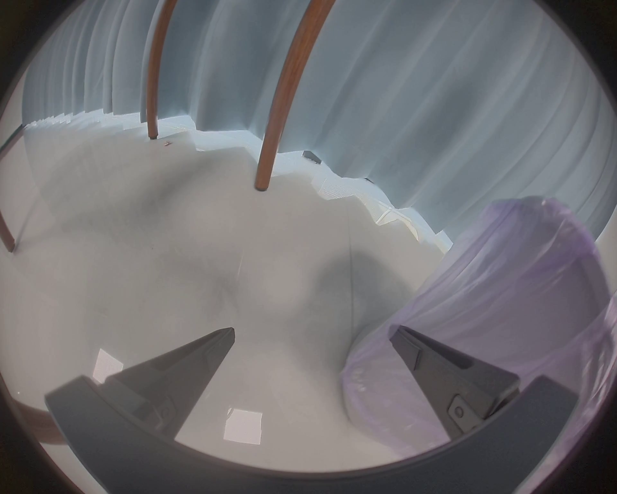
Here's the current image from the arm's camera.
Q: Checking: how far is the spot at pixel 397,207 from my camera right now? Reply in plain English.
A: From the lens, the spot at pixel 397,207 is about 18.0 inches away.
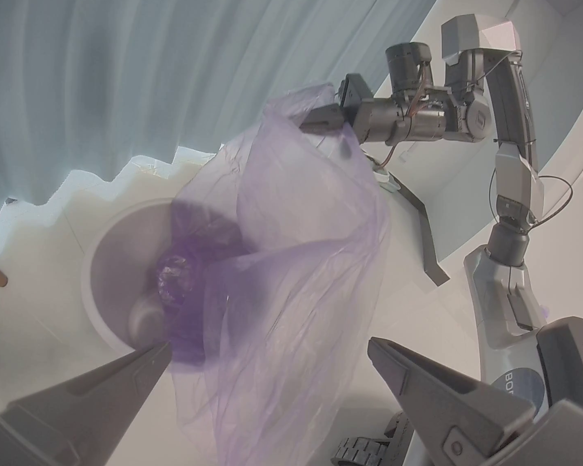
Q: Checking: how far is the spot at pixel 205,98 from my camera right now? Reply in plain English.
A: From the lens, the spot at pixel 205,98 is about 23.0 inches away.
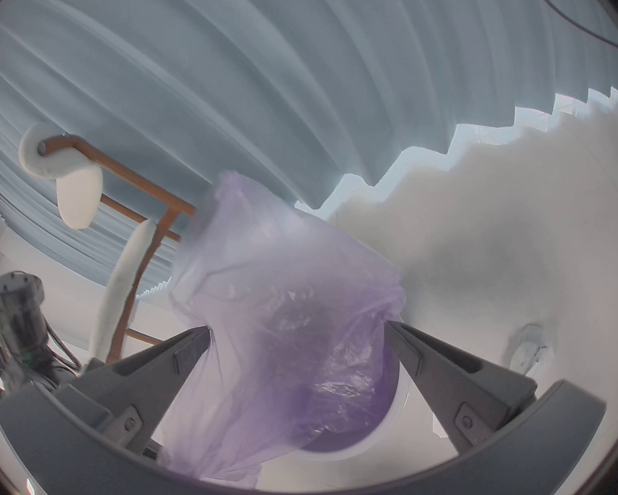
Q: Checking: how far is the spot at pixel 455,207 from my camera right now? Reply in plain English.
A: From the lens, the spot at pixel 455,207 is about 14.7 inches away.
